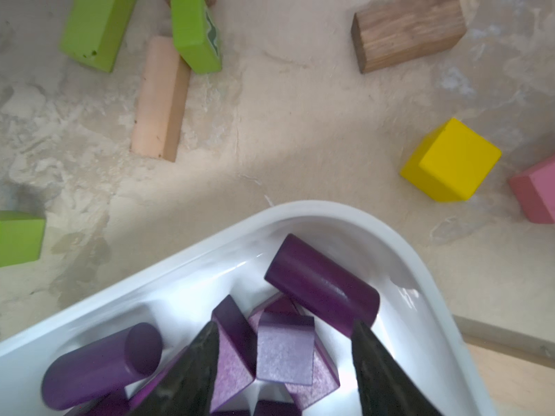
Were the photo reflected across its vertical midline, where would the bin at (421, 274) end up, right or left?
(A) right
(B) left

B

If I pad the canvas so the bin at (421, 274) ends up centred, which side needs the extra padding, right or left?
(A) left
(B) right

B

